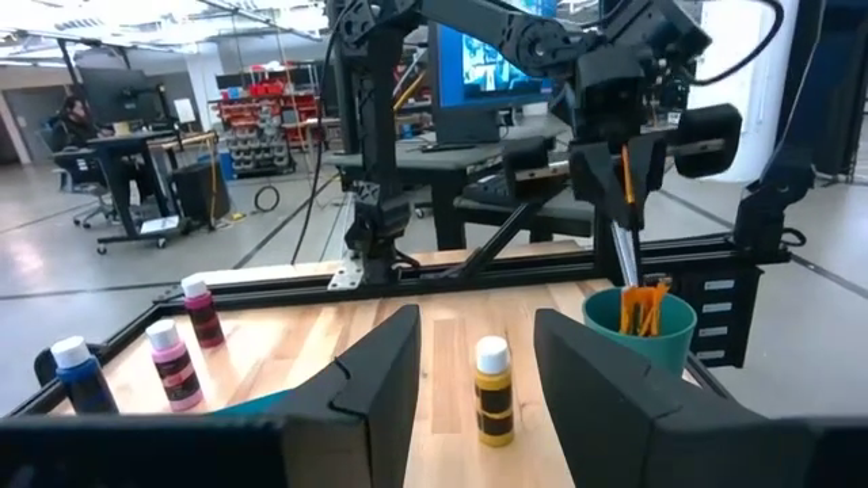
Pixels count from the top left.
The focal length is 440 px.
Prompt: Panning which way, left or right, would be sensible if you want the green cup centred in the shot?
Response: Right.

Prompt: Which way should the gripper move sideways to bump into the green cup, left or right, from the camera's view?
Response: Right.

